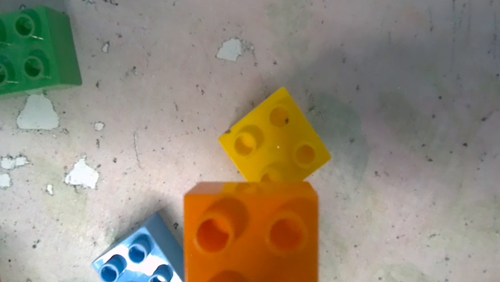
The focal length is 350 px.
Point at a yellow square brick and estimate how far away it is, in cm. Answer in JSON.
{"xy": [272, 144], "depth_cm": 13.2}
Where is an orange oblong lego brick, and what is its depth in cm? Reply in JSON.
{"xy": [251, 225], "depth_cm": 7.8}
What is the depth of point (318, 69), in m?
0.17
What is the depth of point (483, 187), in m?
0.17
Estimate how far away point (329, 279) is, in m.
0.18
